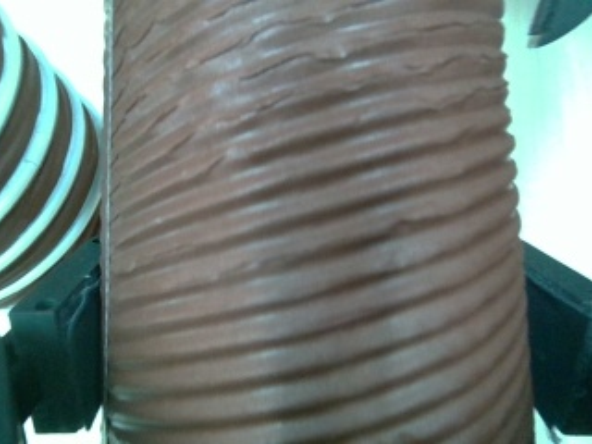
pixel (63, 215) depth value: 12 centimetres.
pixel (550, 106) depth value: 19 centimetres.
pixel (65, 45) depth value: 24 centimetres.
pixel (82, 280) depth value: 7 centimetres.
